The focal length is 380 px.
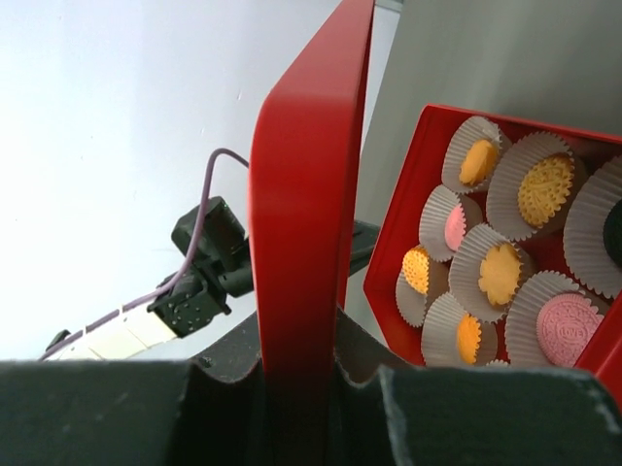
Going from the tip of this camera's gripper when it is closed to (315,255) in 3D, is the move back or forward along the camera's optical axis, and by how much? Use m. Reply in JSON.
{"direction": "back", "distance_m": 0.088}

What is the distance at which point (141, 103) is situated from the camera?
72.0cm

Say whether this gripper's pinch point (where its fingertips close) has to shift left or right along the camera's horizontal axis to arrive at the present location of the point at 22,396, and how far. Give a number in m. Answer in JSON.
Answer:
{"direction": "left", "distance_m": 0.020}

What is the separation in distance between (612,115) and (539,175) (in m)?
0.051

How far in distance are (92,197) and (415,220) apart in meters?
0.667

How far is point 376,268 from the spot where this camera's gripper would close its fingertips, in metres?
0.265

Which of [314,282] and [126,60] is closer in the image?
[314,282]

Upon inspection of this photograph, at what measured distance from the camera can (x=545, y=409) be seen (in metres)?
0.032

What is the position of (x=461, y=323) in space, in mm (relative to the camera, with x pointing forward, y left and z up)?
(308, -122, -71)

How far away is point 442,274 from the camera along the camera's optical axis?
0.350 metres

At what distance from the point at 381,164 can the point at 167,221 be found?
462 millimetres

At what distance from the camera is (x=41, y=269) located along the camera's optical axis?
0.795m

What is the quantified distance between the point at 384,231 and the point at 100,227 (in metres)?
0.646

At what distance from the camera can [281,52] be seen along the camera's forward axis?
72.2cm

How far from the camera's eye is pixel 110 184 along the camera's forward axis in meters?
0.760

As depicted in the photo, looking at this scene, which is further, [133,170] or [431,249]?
[133,170]

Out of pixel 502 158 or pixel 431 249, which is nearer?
pixel 502 158

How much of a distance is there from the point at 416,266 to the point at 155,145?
59.2cm

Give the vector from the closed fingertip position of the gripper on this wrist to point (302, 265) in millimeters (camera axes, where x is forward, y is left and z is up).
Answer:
(-87, -2, 15)

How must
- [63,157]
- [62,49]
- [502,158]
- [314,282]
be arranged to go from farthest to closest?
[63,157], [62,49], [502,158], [314,282]

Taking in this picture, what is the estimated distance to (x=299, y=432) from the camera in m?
0.085

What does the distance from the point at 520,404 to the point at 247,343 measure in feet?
0.234

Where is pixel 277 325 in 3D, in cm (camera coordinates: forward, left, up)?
(7.0, 0.6, -1.6)

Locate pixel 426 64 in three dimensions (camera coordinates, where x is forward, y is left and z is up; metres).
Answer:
(0.514, -0.156, 0.233)

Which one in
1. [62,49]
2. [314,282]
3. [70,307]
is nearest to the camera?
[314,282]

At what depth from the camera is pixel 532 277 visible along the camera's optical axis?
0.824 ft

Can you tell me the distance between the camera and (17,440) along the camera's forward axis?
29mm
